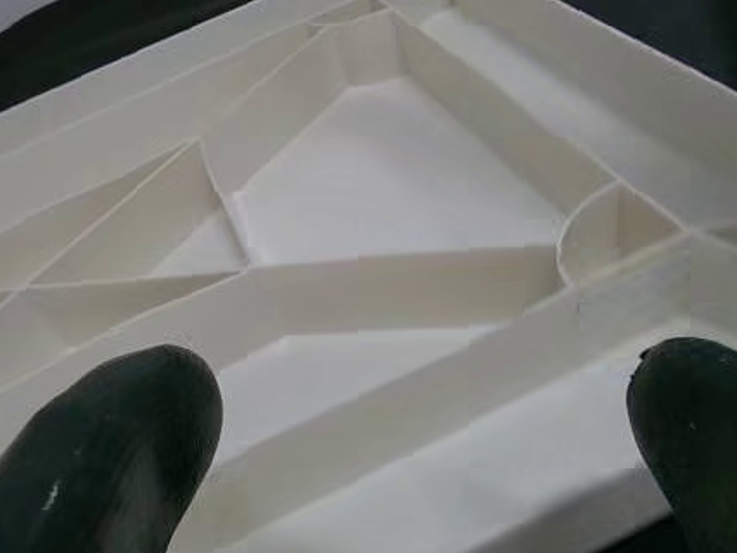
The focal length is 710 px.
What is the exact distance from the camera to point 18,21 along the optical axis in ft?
1.734

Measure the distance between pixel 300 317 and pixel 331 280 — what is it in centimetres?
1.3

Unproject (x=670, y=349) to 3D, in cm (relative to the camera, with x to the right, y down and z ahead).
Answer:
(3.9, 1.0, 9.2)

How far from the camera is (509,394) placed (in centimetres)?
14.6

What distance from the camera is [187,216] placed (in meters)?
0.253

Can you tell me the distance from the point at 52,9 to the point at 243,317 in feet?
1.461

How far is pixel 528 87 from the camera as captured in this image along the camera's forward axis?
275 millimetres

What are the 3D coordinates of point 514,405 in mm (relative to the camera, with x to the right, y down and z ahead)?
(30, 27, 146)

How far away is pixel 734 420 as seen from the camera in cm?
7.6

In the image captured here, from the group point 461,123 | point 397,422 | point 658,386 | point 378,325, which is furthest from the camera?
point 461,123

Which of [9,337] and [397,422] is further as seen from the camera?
[9,337]

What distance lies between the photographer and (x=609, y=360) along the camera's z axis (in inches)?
5.85

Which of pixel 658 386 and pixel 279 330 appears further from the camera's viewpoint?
pixel 279 330

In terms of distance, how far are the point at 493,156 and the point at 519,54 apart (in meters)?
0.080

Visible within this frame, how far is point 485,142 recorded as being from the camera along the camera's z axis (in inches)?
9.67

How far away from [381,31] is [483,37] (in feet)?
0.155

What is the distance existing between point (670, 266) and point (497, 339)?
0.039m

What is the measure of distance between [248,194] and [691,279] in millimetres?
164

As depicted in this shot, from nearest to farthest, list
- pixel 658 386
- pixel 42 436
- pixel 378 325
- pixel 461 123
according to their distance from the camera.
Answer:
1. pixel 42 436
2. pixel 658 386
3. pixel 378 325
4. pixel 461 123

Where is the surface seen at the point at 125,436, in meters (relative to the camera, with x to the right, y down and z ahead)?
(-0.025, 0.016, 0.071)

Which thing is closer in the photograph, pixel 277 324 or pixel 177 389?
pixel 177 389

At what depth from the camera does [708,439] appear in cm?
8.1

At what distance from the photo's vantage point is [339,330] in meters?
0.186
